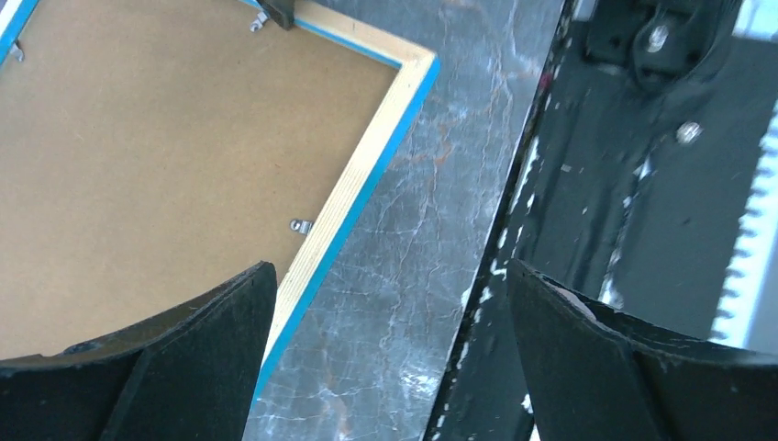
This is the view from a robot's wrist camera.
How far is the brown backing board at column 184, row 121 in front of your fingers, counting only the direction they point? -> ~15.2 centimeters.
Give the lateral move that would center the gripper on the brown backing board at column 184, row 121. -> 14.6 centimeters to the left.
